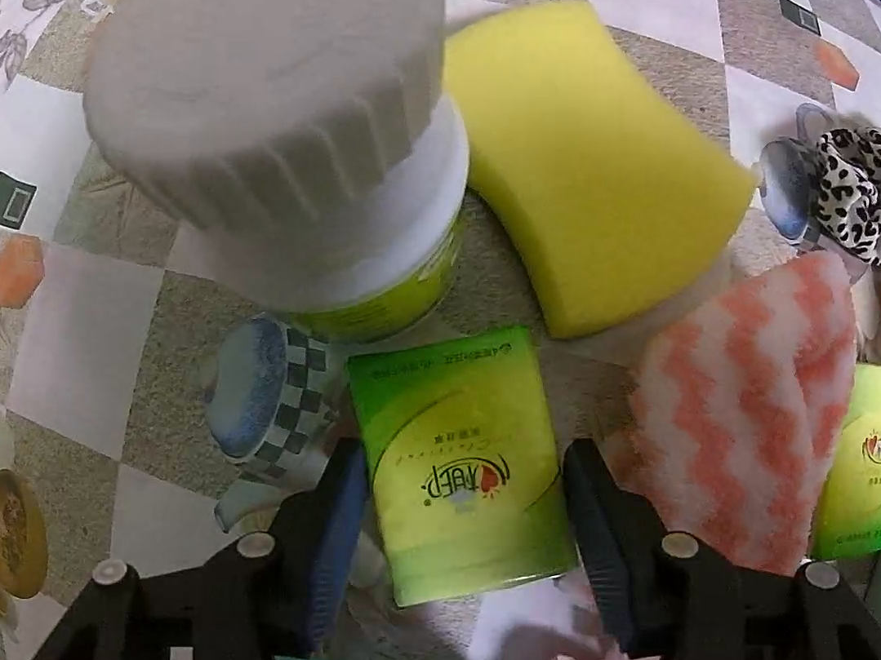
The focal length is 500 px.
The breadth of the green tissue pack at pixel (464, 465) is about 0.045 meters.
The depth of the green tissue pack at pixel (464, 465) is 0.112 meters.
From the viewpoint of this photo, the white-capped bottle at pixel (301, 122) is 0.046 meters away.
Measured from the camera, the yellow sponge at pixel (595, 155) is 0.124 meters away.
